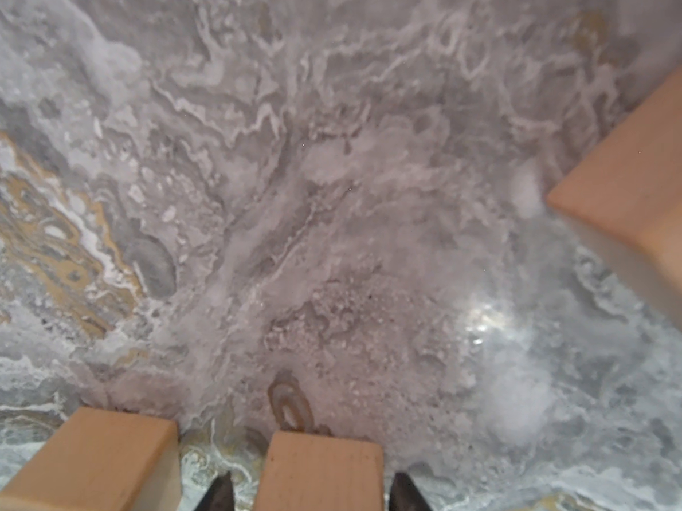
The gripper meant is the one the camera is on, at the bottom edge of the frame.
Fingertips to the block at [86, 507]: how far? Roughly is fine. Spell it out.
two inches
